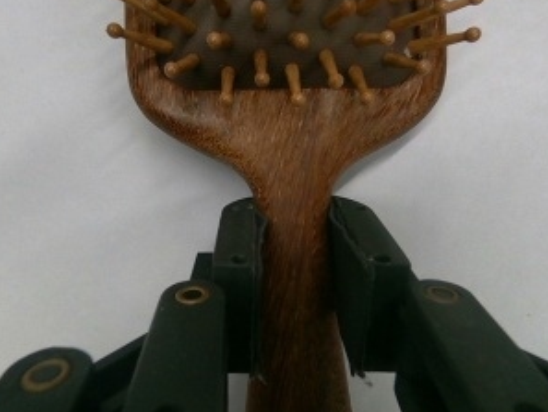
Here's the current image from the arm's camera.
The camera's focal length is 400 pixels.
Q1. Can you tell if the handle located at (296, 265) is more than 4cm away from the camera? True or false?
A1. True.

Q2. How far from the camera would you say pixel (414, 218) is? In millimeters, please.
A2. 114mm.

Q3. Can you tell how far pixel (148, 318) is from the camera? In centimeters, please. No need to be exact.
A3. 11cm.

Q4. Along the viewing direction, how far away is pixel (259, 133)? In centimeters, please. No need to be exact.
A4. 8cm.

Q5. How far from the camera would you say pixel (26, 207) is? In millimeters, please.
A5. 111mm.

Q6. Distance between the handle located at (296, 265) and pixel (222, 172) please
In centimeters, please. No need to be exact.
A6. 4cm.

